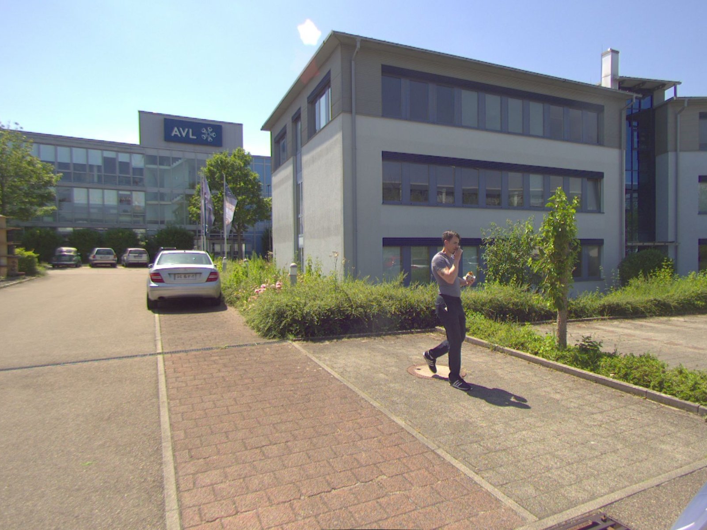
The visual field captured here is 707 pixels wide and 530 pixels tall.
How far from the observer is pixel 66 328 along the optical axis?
8495 millimetres

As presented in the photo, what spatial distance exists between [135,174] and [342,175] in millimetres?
35573

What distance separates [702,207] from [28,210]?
44.5m

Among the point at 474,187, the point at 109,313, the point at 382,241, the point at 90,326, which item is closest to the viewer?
the point at 90,326

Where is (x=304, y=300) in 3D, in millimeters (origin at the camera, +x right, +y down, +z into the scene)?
(-852, 604, 7687)

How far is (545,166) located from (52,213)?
41.9 metres

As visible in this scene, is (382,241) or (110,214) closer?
(382,241)

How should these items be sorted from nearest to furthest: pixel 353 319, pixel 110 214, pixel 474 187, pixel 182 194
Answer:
pixel 353 319 → pixel 474 187 → pixel 110 214 → pixel 182 194

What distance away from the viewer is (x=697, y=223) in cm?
2208

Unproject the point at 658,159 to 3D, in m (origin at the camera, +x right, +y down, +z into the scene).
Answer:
(16.53, -5.50, 23.04)

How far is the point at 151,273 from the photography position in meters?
10.7

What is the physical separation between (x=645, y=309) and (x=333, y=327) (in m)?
8.67

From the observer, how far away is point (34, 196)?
32.5 metres

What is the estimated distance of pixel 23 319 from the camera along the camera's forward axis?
31.6 feet

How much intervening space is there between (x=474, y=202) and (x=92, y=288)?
1548 centimetres

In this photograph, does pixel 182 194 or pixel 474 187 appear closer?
pixel 474 187

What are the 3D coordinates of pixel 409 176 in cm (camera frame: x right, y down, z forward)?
(222, -339, 1724)

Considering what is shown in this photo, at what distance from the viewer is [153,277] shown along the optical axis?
1034 cm

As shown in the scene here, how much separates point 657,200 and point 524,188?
31.2ft

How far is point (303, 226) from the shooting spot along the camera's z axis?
21.3 meters

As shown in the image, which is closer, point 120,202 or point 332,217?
point 332,217

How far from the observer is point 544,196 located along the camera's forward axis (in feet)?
65.5

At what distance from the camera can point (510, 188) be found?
752 inches
